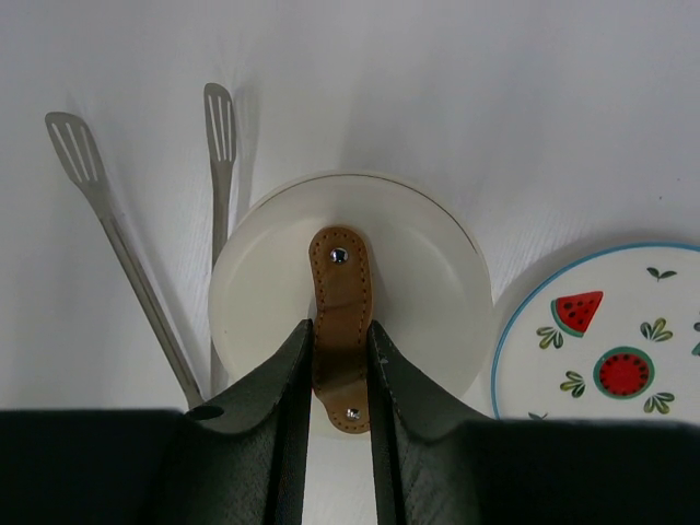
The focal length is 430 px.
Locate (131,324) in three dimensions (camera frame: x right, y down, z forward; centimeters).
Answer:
(-19.2, 5.1, 37.5)

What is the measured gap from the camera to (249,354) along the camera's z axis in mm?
160

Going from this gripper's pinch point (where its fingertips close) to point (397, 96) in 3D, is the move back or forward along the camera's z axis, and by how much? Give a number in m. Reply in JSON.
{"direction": "forward", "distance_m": 0.158}

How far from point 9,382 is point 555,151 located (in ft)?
1.702

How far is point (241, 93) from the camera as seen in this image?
0.323 meters

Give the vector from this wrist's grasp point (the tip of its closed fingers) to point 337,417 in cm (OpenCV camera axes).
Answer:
(-0.1, 3.5, 0.8)

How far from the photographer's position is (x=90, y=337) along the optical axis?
15.10 inches

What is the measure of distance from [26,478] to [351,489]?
389 millimetres

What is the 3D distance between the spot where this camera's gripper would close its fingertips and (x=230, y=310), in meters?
0.040

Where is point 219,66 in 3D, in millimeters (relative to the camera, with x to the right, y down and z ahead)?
(-99, -151, 322)

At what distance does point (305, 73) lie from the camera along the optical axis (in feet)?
1.029

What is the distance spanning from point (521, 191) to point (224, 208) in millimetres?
226

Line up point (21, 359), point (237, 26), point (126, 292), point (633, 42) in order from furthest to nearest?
point (21, 359)
point (126, 292)
point (237, 26)
point (633, 42)

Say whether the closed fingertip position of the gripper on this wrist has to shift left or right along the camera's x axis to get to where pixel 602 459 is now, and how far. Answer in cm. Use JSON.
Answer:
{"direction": "right", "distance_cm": 2.3}

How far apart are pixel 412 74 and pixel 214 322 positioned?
0.765 ft

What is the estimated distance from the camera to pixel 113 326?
0.378m

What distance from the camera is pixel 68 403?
0.401m

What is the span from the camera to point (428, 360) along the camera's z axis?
15.6 centimetres

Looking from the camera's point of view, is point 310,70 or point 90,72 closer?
point 310,70

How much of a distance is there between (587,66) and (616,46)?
0.020 m

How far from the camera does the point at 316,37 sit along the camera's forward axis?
308mm

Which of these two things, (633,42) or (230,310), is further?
(633,42)

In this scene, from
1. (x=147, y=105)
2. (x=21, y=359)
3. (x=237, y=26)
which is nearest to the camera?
(x=237, y=26)

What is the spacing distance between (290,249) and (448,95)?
214 mm

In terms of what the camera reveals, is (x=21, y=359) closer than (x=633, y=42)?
No

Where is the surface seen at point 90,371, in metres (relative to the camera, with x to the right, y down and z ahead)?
(-0.239, 0.097, 0.390)

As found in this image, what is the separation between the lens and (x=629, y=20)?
27.7 cm
